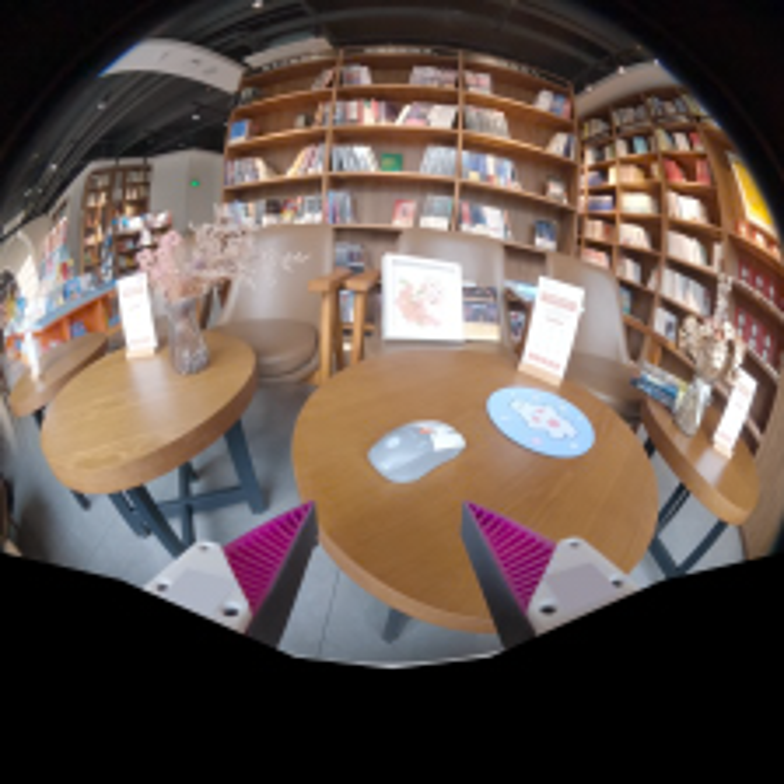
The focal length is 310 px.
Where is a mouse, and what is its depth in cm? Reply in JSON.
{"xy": [407, 453], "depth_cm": 34.4}
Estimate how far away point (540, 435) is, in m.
0.434
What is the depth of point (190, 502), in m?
0.697
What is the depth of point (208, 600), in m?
0.061
